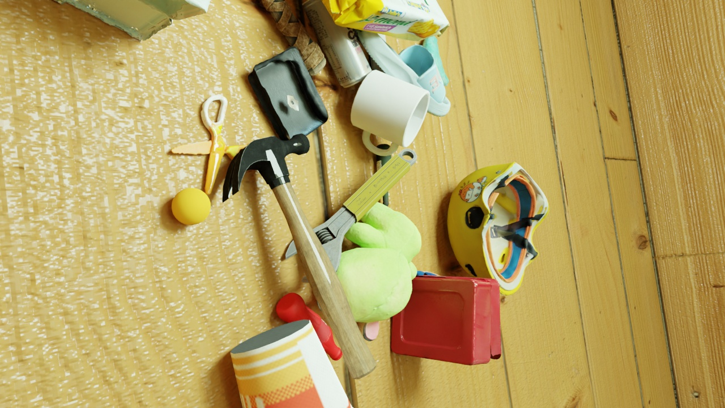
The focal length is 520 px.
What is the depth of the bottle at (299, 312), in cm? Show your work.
Edges: (276, 303), (342, 354)
Physical span ≈ 10.7 cm
Span in pixels = √((342 - 276)² + (354 - 303)²) = 83 px
Distance from the camera = focal length × physical span / span in pixels = 520 × 10.7 / 83 = 67.0 cm
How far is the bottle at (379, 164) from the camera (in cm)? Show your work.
Edges: (383, 143), (383, 204)
Physical span ≈ 9.8 cm
Span in pixels = 204 - 143 = 61 px
Distance from the camera = focal length × physical span / span in pixels = 520 × 9.8 / 61 = 83.5 cm
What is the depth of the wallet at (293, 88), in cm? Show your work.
Edges: (270, 58), (307, 135)
Physical span ≈ 11.5 cm
Span in pixels = √((307 - 270)² + (135 - 58)²) = 85 px
Distance from the camera = focal length × physical span / span in pixels = 520 × 11.5 / 85 = 70.4 cm
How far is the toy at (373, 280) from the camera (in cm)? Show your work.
Edges: (396, 211), (364, 337)
Physical span ≈ 18.7 cm
Span in pixels = √((396 - 364)² + (337 - 211)²) = 130 px
Distance from the camera = focal length × physical span / span in pixels = 520 × 18.7 / 130 = 74.8 cm
